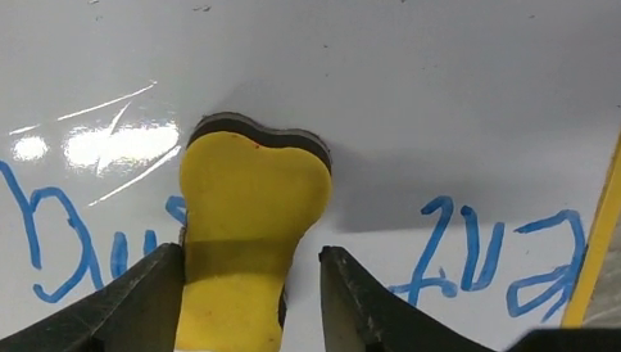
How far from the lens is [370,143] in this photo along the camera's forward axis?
151 mm

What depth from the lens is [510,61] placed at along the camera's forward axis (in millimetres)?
142

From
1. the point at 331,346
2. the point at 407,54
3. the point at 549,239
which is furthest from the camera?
the point at 549,239

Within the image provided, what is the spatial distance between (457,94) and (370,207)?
0.039m

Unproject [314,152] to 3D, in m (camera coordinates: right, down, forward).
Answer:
(0.001, -0.006, 0.143)

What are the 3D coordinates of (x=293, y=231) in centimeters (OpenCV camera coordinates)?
(-0.5, 1.4, 14.3)

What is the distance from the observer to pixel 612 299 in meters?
0.182

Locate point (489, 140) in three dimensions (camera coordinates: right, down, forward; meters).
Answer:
(0.047, -0.009, 0.152)

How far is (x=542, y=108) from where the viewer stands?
5.84 inches

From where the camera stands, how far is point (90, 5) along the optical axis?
5.26 inches

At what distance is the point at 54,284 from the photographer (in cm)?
17.1

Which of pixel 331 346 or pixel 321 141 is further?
pixel 321 141

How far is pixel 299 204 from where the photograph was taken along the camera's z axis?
0.140 metres

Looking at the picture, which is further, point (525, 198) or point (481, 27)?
point (525, 198)

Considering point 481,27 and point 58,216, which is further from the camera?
point 58,216

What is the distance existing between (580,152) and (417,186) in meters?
0.044

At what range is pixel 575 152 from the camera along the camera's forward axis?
15.4 cm

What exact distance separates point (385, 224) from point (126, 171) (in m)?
0.076

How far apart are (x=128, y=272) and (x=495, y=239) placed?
0.105m

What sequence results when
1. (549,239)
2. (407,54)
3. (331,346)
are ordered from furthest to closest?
1. (549,239)
2. (407,54)
3. (331,346)

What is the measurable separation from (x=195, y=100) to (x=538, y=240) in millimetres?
106

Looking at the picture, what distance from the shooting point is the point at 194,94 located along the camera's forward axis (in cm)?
14.4

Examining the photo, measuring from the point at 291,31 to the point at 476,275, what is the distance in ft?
0.303
